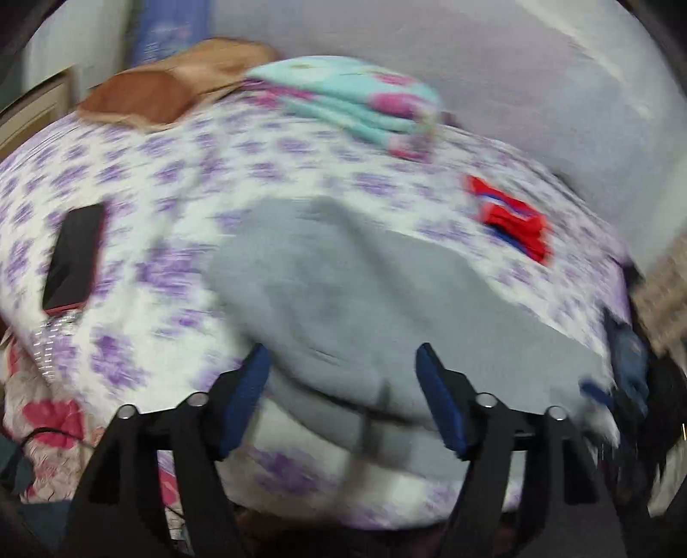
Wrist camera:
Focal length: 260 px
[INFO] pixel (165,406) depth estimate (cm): 14.1
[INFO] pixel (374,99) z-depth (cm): 43.1
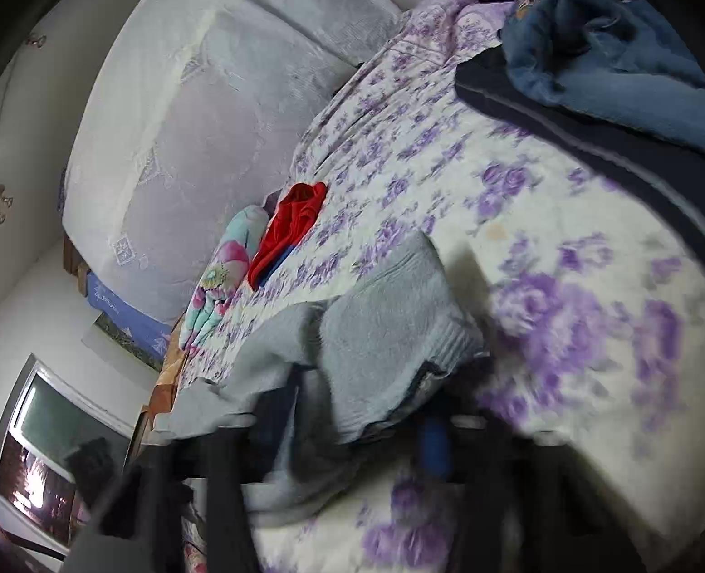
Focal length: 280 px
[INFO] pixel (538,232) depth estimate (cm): 10.0
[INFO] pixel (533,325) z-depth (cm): 8.3
